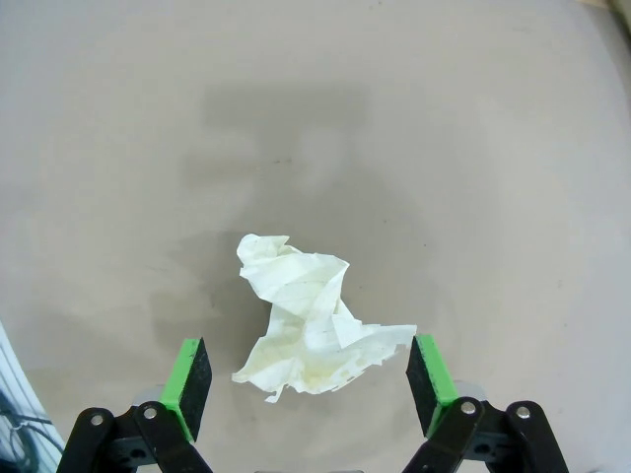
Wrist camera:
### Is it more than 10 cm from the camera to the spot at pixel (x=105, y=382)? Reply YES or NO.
YES.

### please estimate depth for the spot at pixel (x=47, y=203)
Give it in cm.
Around 15.6 cm.

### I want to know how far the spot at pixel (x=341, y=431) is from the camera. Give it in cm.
I'd estimate 20.4 cm.

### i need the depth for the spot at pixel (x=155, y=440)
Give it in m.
That's 0.074 m.

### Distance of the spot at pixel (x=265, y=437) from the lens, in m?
I'd say 0.199 m.

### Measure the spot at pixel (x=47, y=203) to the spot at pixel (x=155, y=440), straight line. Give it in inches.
About 6.0 in, straight-line.

